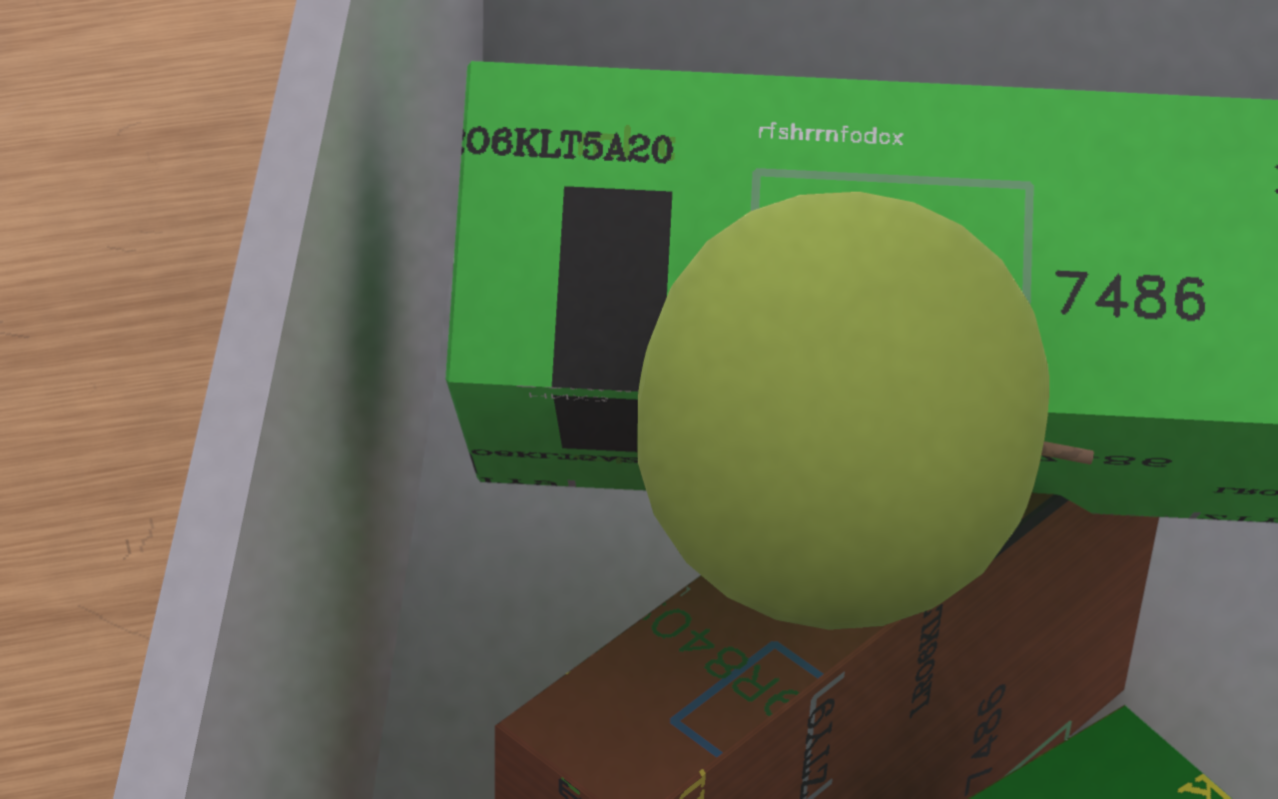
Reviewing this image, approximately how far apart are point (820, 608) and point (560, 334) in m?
0.088

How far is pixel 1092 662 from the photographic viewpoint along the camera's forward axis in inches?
28.74

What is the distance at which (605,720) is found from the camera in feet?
2.016

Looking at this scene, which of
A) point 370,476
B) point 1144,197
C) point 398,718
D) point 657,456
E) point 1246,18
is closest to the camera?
point 657,456

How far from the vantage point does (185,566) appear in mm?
472

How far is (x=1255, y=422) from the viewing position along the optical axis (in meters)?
0.590

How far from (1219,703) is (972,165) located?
20.6 cm

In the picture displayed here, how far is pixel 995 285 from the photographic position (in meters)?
0.535

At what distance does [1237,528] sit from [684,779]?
9.62 inches

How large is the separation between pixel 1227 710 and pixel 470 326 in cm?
24.9

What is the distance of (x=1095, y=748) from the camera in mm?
647

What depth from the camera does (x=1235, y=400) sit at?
59.1cm

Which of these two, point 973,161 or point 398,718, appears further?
point 398,718

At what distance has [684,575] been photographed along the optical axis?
0.779 meters

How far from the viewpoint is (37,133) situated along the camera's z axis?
0.906 meters

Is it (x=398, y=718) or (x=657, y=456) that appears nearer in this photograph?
(x=657, y=456)

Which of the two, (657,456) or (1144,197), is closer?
(657,456)

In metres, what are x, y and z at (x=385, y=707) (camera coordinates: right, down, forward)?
(-0.060, 0.073, 0.743)

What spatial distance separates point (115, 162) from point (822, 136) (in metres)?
0.348

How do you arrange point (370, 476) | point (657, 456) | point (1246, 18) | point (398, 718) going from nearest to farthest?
point (657, 456), point (370, 476), point (398, 718), point (1246, 18)

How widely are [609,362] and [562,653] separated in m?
0.178

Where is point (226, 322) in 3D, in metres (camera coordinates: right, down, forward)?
(-0.067, -0.013, 0.514)

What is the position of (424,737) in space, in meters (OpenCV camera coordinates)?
(-0.050, 0.079, 0.737)
